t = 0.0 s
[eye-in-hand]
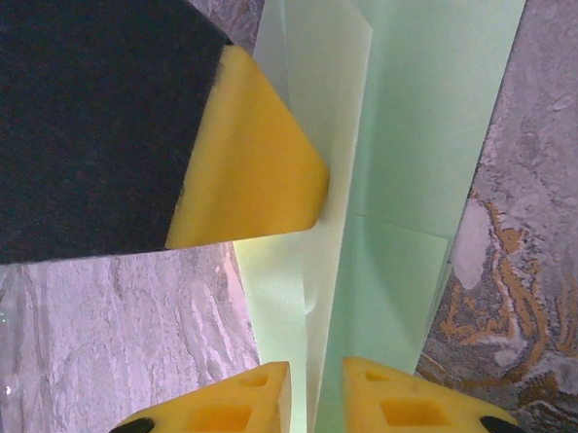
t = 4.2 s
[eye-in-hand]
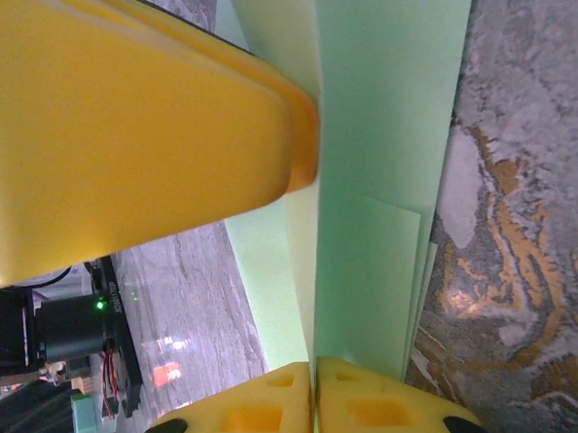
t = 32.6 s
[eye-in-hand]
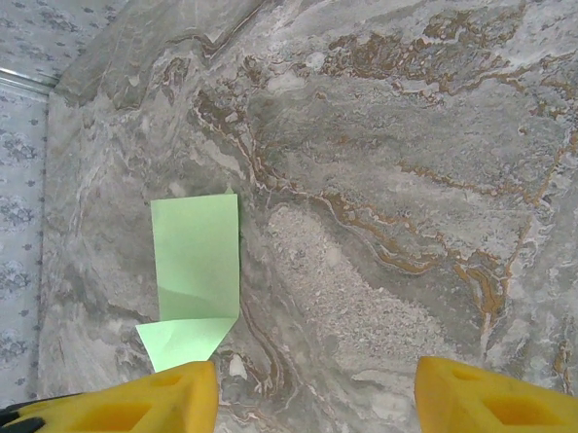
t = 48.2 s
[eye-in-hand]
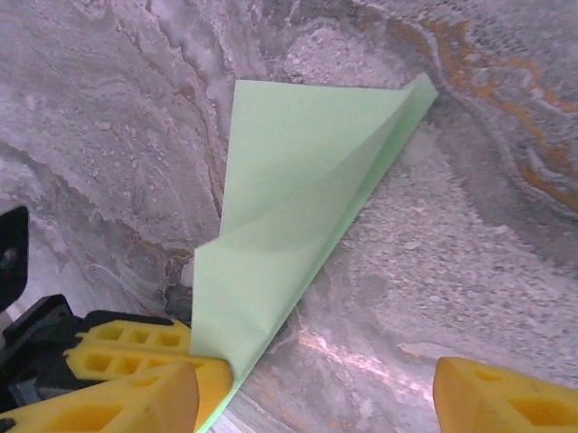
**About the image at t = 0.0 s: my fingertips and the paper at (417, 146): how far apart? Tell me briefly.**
6.6 cm from the fingertips.

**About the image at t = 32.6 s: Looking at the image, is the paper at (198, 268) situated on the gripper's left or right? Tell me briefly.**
Left.

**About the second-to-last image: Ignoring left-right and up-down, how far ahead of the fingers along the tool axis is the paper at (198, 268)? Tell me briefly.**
It's 21.5 cm.

